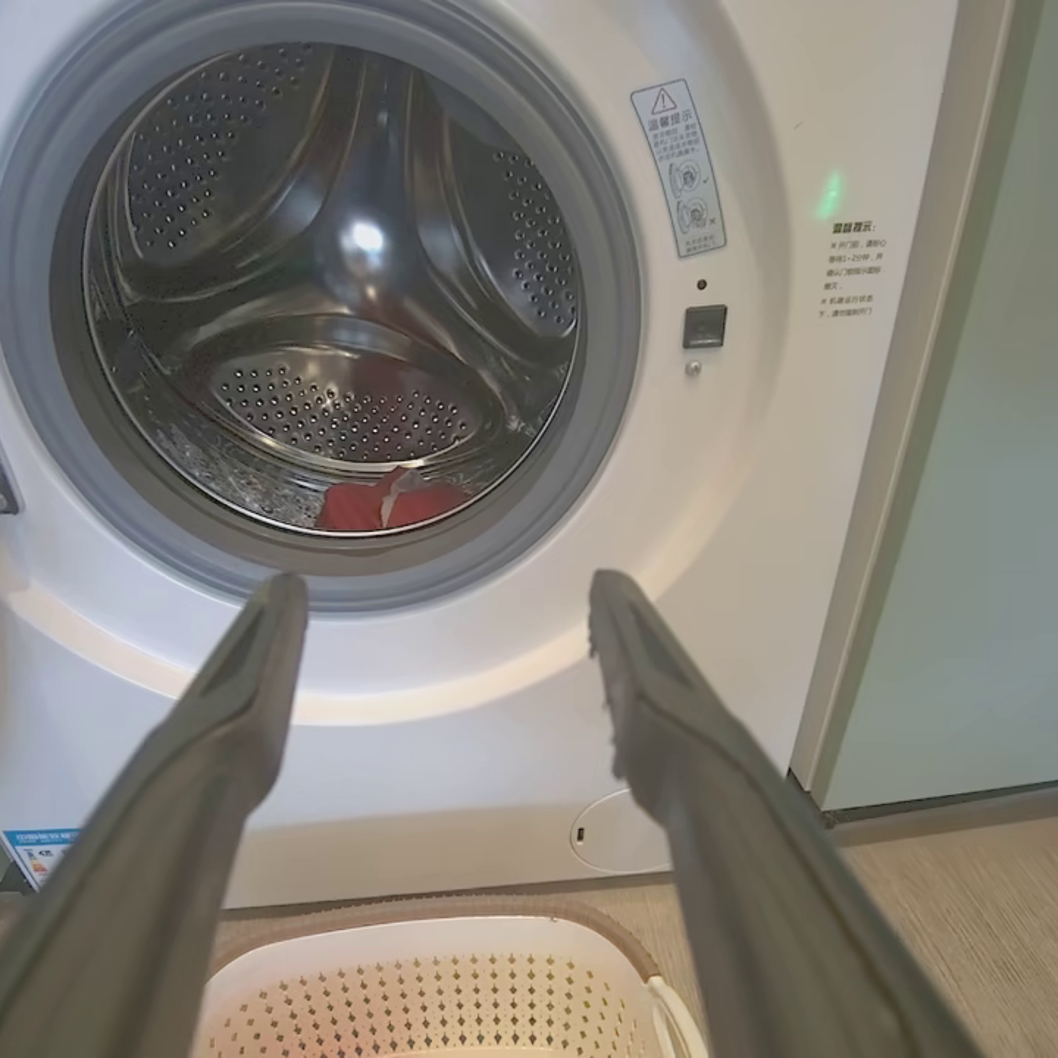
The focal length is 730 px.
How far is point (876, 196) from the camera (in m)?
0.334
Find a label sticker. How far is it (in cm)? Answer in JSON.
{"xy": [666, 105], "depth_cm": 32.6}
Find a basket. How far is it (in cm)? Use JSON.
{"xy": [431, 982], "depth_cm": 46.9}
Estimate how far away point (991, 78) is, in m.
0.318
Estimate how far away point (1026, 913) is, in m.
0.562
